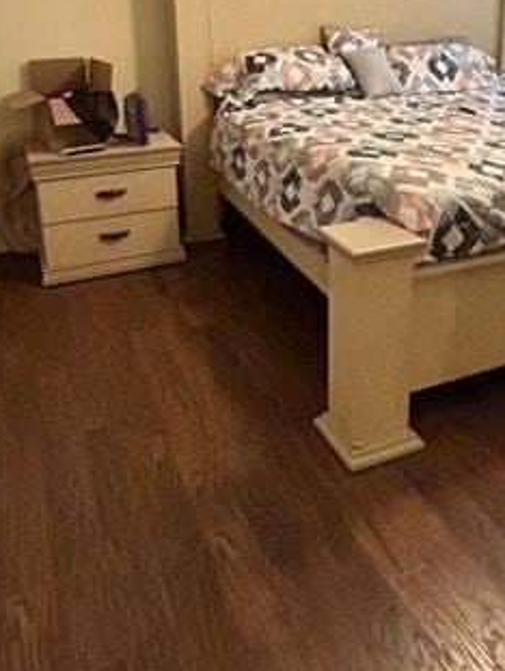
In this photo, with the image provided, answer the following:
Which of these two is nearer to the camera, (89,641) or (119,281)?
(89,641)

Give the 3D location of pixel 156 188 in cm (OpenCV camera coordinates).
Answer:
(-45, -72, 328)

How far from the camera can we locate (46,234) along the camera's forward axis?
3.18 meters

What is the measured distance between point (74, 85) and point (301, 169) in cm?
161

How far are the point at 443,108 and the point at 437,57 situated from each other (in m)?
0.63

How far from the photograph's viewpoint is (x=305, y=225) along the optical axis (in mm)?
2391

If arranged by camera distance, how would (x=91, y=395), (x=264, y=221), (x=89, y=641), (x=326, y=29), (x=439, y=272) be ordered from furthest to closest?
(x=326, y=29) > (x=264, y=221) > (x=91, y=395) > (x=439, y=272) > (x=89, y=641)

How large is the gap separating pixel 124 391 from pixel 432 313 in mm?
1082

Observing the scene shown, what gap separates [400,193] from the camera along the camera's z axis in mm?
1989

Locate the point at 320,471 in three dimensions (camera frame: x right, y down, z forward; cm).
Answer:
(20, 35, 210)

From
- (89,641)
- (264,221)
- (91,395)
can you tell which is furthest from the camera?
(264,221)

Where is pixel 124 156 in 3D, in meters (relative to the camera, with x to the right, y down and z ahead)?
(-0.59, -0.84, 3.15)

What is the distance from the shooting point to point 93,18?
3.35 meters

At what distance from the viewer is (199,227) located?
3.74m

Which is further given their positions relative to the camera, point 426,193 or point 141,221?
point 141,221

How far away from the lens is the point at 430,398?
2389 millimetres

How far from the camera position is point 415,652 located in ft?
5.30

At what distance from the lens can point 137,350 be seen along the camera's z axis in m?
2.74

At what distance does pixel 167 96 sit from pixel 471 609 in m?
2.90

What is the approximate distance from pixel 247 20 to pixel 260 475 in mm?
2458

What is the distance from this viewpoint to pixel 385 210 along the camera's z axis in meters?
2.04

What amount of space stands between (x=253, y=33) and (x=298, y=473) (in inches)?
96.1

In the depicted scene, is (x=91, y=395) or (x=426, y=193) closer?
(x=426, y=193)
